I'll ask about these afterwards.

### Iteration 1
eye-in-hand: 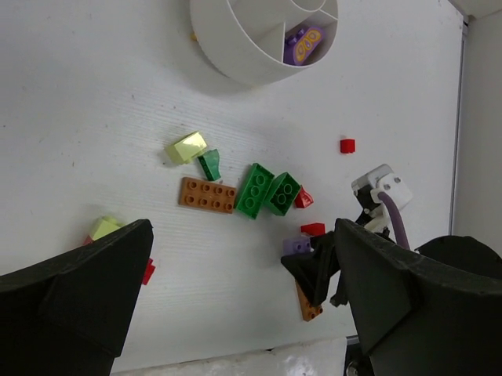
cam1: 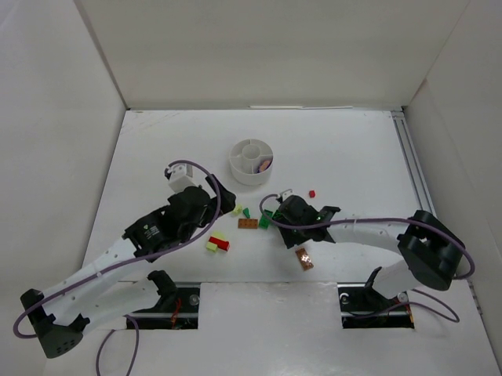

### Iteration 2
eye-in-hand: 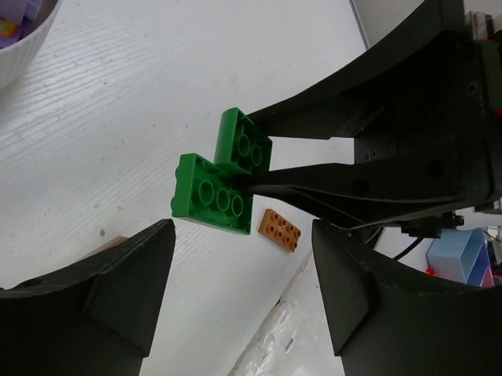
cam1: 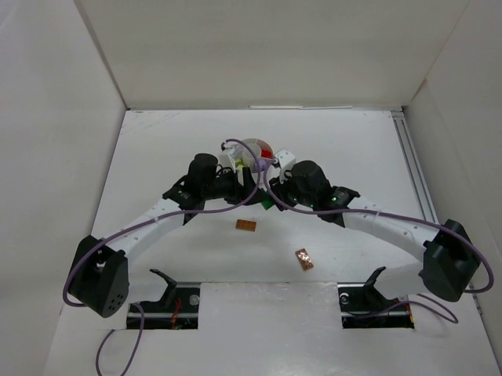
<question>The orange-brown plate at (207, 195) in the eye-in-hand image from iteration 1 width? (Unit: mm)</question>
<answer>I'd say 32 mm.</answer>
